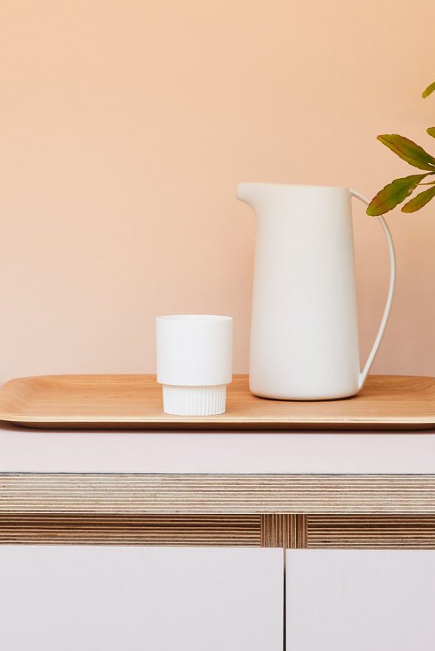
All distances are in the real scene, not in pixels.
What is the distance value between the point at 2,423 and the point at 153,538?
25cm

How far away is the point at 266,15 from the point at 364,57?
0.12 meters

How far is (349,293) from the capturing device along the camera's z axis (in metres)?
1.24

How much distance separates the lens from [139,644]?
98cm

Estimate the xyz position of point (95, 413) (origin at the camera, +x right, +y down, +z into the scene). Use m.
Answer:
(-0.11, 0.08, 1.15)

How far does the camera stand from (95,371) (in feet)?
4.72

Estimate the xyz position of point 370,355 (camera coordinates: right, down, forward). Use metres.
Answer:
(0.15, 0.03, 1.27)

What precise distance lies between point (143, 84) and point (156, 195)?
0.42 ft

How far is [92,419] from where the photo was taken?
1123 mm

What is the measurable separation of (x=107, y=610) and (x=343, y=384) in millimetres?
372

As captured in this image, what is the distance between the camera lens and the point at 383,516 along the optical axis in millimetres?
974

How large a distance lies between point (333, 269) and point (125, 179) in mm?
321

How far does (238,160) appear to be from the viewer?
1.43 m

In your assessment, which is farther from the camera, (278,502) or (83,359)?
(83,359)

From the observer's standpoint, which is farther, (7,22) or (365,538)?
(7,22)

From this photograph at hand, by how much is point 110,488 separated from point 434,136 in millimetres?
492

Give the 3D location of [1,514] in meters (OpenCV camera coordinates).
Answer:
(-0.17, 0.15, 0.98)

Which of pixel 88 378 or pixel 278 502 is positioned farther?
pixel 88 378

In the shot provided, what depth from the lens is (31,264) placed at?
143cm

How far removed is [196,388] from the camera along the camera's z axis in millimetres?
1135

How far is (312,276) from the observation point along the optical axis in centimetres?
121
